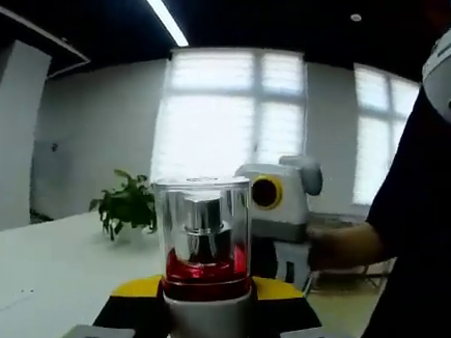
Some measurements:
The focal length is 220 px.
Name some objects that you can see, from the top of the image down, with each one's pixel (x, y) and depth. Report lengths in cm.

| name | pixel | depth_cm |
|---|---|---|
| white window blind | [386, 101] | 210.6 |
| white window blind | [222, 110] | 254.1 |
| green potted plant | [132, 204] | 97.0 |
| silver metallic object | [207, 236] | 7.8 |

